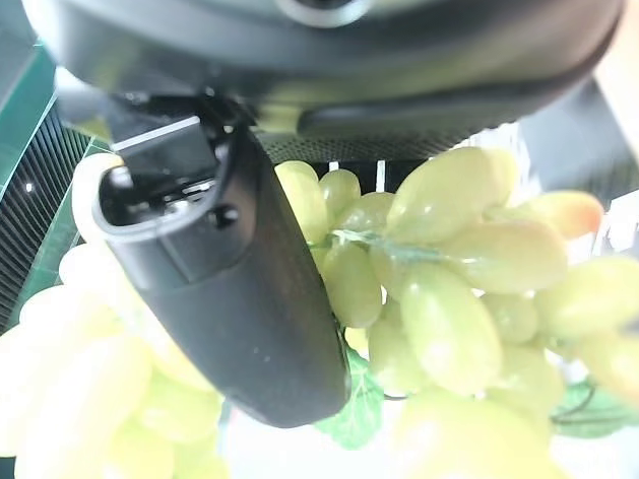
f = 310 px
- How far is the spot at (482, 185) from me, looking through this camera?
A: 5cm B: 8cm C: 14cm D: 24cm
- B
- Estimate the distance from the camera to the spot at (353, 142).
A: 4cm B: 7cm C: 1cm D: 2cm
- B
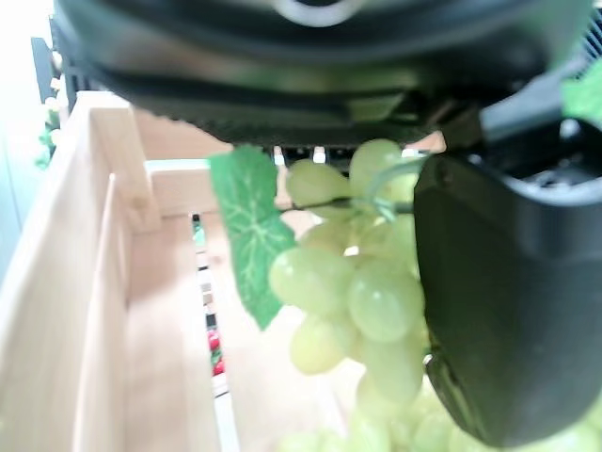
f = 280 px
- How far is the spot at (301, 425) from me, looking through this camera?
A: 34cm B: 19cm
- B
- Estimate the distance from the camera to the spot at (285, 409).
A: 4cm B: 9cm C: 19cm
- C
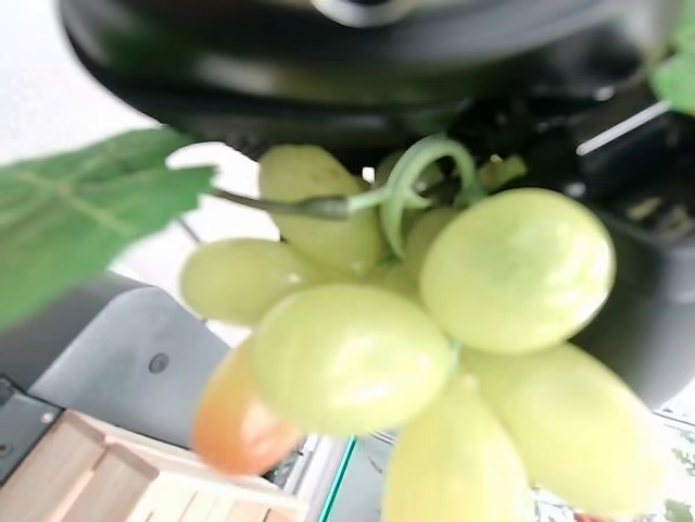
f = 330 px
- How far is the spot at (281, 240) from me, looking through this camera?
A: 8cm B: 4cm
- A
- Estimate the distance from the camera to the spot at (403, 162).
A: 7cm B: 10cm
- A
